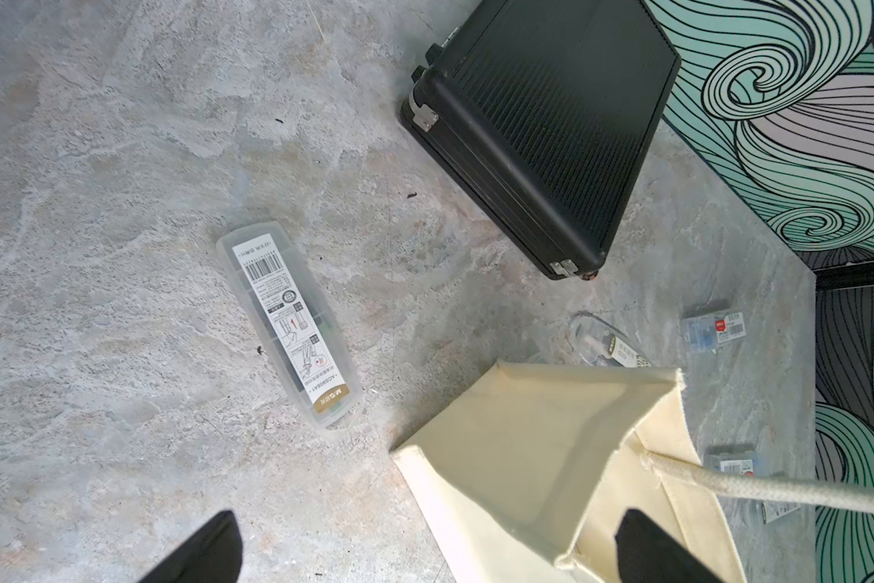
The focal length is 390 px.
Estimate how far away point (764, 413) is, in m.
0.579
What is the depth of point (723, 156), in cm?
61.5
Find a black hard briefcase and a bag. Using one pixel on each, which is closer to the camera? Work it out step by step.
Black hard briefcase: pixel (541, 103), depth ≈ 32.5 cm
Bag: pixel (511, 458), depth ≈ 22.6 cm
Compare the depths: 22.6 < 32.5
Closer: bag
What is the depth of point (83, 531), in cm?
20.7
